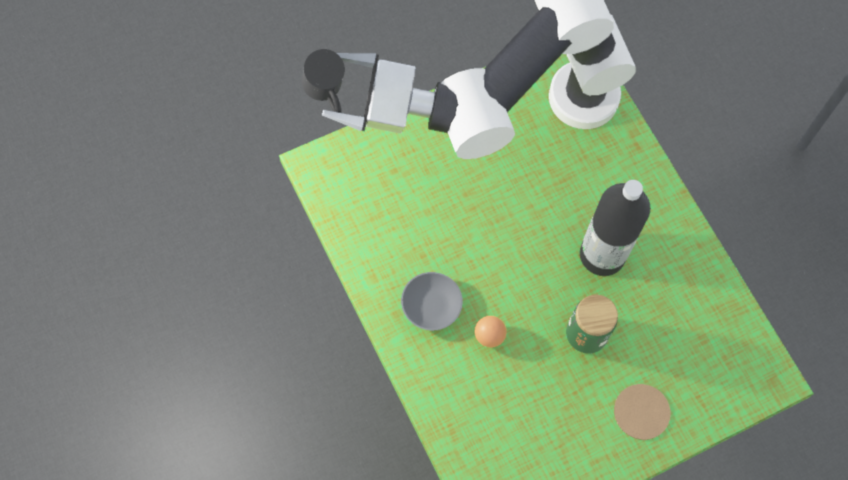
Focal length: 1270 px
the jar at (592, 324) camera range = 2.21 metres
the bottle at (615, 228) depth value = 2.16 metres
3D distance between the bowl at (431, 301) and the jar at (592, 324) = 0.31 metres
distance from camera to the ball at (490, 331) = 2.27 metres
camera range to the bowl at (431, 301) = 2.34 metres
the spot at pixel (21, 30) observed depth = 3.58 metres
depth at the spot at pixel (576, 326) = 2.23 metres
